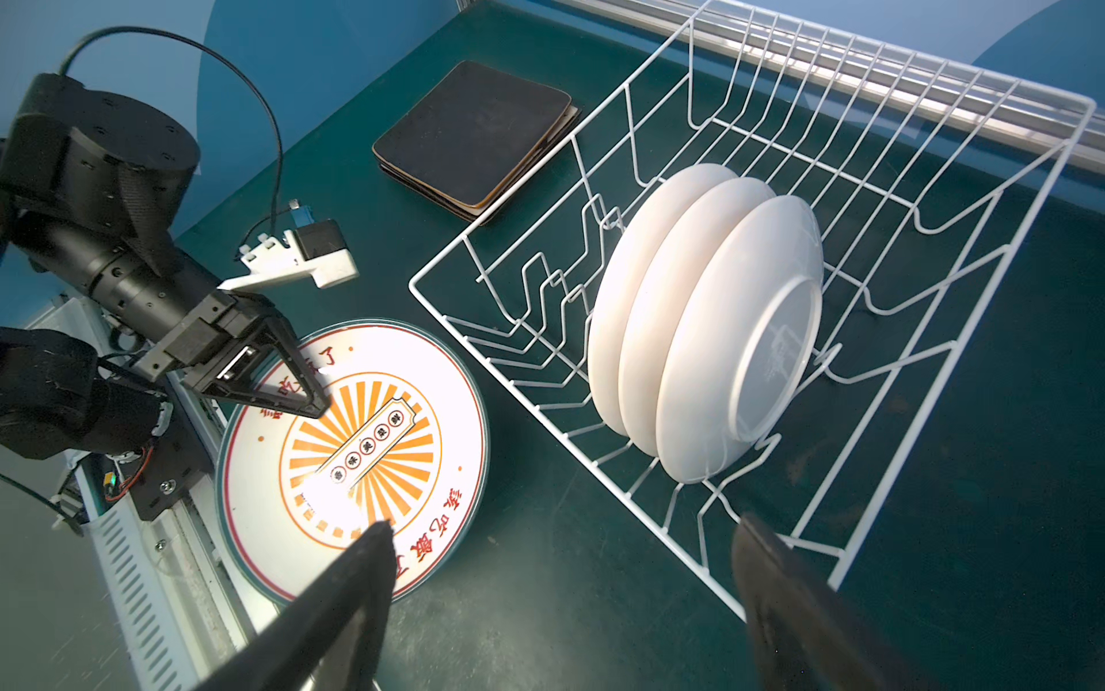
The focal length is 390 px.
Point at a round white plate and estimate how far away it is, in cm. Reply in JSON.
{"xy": [389, 459], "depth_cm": 30.9}
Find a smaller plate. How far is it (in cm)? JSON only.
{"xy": [742, 344], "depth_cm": 22.1}
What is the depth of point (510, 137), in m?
0.490
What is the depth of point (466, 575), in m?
0.326
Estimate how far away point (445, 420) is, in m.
0.310
